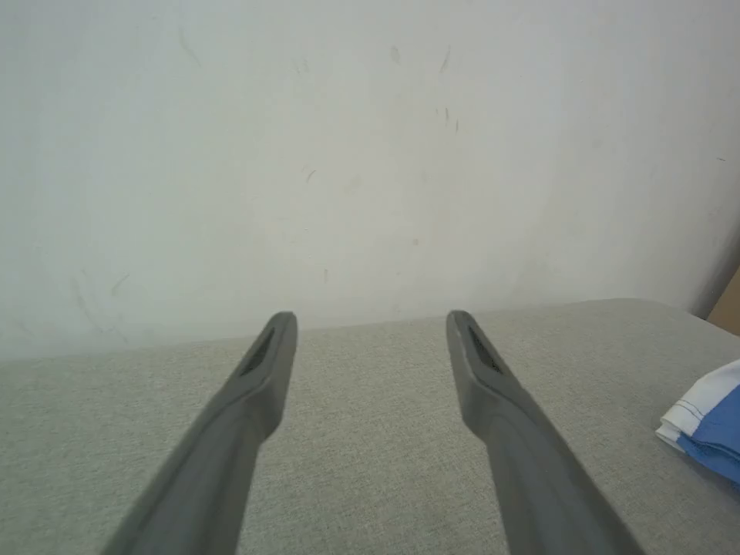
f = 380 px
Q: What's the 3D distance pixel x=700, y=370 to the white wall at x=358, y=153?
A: roughly 0.435 meters
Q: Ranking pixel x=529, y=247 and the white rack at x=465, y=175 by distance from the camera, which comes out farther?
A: not in frame
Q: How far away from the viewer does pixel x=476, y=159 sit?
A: roughly 0.502 meters
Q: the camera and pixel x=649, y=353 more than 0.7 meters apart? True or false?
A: false
